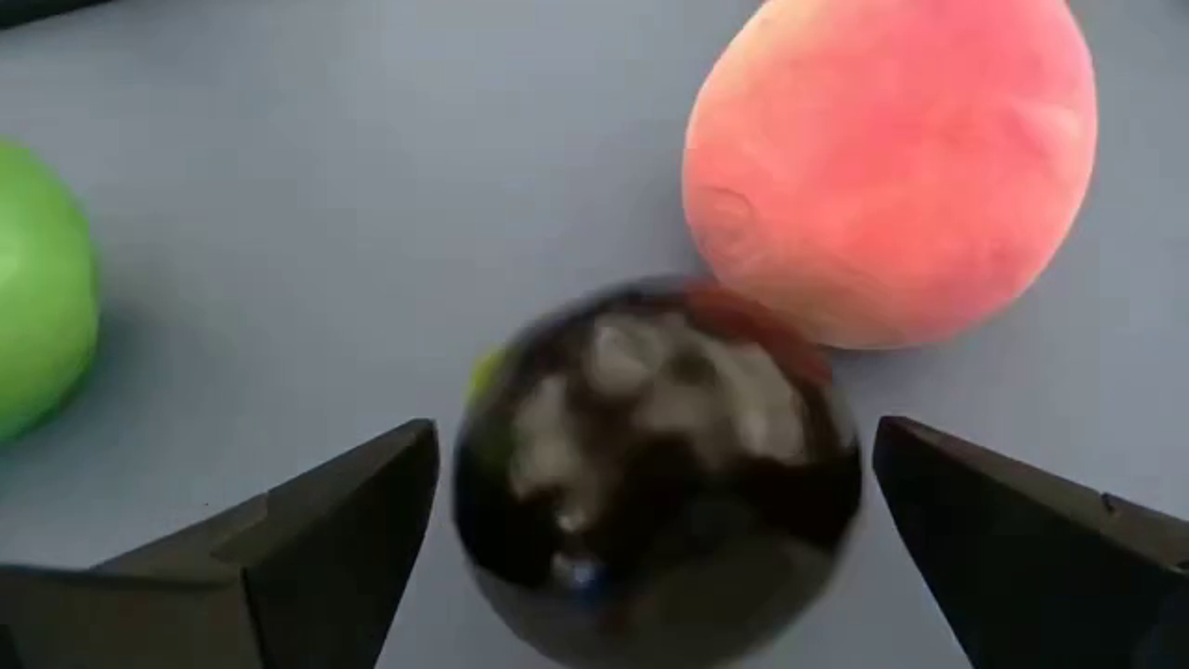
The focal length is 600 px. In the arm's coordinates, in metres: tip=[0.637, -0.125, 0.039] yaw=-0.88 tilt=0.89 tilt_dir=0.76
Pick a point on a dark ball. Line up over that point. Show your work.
Dark ball: pixel (654, 463)
Where the gripper would land: (655, 438)
Gap right in the picture ≈ -0.001 m
Gap up in the picture ≈ -0.014 m
Picture right, in the arm's axes = (cos(yaw), sin(yaw)) = (cos(-0.88), sin(-0.88)) = (0.637, -0.771)
Picture up, in the arm's axes = (-sin(yaw), cos(yaw)) = (0.771, 0.637)
Move = gap right * picture right + gap up * picture up = -0.001 * (0.637, -0.771) + (-0.014) * (0.771, 0.637) = (-0.011, -0.008) m
Target = tip + move = (0.637, -0.125) + (-0.011, -0.008) = (0.626, -0.133) m
Length of the move = sqrt((-0.011)^2 + (-0.008)^2) = 0.014 m
Already lined up (within 0.02 m)? 0.014 < 0.02, so yes
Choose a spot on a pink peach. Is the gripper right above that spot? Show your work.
Pink peach: pixel (892, 158)
Where the gripper would land: (655, 438)
Gap right in the picture ≈ 0.040 m
Gap up in the picture ≈ 0.036 m
Picture right, in the arm's axes = (cos(yaw), sin(yaw)) = (cos(-0.88), sin(-0.88)) = (0.637, -0.771)
Picture up, in the arm's axes = (-sin(yaw), cos(yaw)) = (0.771, 0.637)
Move = gap right * picture right + gap up * picture up = 0.040 * (0.637, -0.771) + 0.036 * (0.771, 0.637) = (0.053, -0.008) m
Target = tip + move = (0.637, -0.125) + (0.053, -0.008) = (0.690, -0.133) m
Length of the move = sqrt(0.053^2 + (-0.008)^2) = 0.054 m
Lined up (within 0.02 m)? 0.054 >= 0.02, so no
